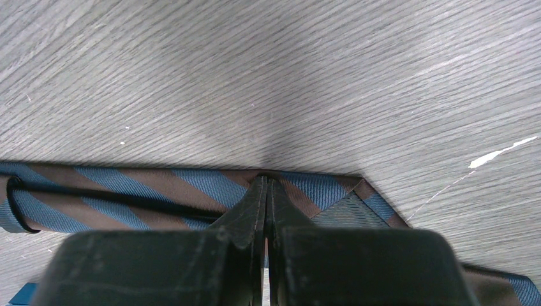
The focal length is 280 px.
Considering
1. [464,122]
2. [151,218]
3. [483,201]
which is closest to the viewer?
[464,122]

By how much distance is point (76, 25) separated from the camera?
12.0 cm

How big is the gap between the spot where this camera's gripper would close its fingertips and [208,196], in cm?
3.5

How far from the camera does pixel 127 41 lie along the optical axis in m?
0.120

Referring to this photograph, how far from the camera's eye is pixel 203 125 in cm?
13.9

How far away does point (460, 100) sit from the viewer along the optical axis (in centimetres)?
11.5

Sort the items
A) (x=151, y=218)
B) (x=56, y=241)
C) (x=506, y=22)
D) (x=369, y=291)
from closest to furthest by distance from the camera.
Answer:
(x=369, y=291) < (x=506, y=22) < (x=151, y=218) < (x=56, y=241)

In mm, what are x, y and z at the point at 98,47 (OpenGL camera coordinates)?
(-79, 48, -124)

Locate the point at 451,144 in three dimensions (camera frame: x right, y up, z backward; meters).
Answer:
(0.082, 0.004, -0.126)

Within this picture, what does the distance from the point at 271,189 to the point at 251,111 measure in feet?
0.123

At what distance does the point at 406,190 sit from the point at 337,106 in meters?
0.060

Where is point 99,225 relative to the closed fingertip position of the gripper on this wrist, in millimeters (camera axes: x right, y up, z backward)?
(-106, -28, -23)

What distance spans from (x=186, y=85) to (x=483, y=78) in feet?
0.412

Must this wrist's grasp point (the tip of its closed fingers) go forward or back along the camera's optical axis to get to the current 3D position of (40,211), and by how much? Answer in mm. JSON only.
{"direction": "forward", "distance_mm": 22}

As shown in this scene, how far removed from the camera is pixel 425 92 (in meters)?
0.115

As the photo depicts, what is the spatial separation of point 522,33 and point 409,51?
0.038 m

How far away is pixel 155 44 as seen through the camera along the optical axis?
0.120 metres

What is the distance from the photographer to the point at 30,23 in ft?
0.401

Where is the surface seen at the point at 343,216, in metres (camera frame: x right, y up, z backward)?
(0.039, -0.034, -0.151)

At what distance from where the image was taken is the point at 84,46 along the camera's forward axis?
0.408 ft

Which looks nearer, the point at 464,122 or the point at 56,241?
the point at 464,122

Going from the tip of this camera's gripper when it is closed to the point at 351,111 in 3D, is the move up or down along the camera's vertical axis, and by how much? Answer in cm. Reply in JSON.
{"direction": "up", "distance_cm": 3.6}

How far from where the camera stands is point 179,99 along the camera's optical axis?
132mm

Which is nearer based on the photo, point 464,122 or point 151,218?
point 464,122

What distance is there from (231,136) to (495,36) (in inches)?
4.55

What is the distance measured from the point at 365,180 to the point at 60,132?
0.558 feet

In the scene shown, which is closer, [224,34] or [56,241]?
[224,34]
